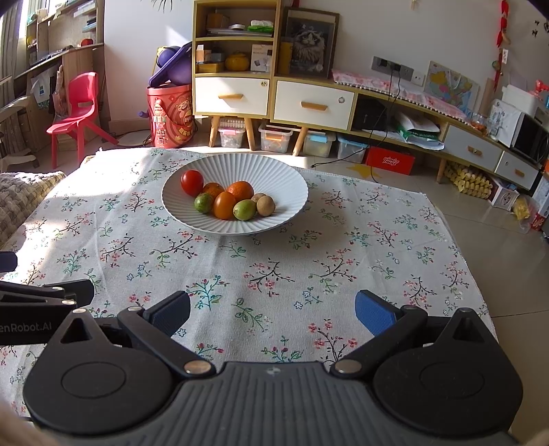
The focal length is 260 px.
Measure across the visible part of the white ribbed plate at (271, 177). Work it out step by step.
Physical size ≈ 20.5 cm
Opposite edges: (161, 195), (307, 192)
Size in the image = √((307 − 161)² + (195 − 192)²) = 146 px
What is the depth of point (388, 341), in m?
0.065
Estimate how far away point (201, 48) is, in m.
0.913
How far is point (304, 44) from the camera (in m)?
1.049
